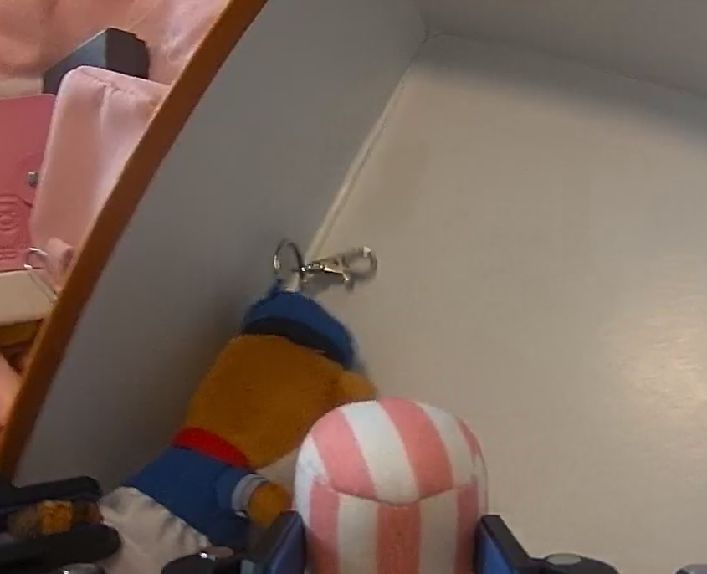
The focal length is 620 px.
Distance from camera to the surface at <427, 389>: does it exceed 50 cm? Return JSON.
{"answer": false}
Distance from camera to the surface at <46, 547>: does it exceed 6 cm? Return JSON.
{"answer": true}
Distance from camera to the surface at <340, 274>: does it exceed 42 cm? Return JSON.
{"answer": false}
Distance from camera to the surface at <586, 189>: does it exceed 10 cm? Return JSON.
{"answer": true}
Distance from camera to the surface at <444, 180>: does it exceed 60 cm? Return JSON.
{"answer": false}
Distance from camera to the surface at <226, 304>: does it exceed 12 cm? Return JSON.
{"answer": true}
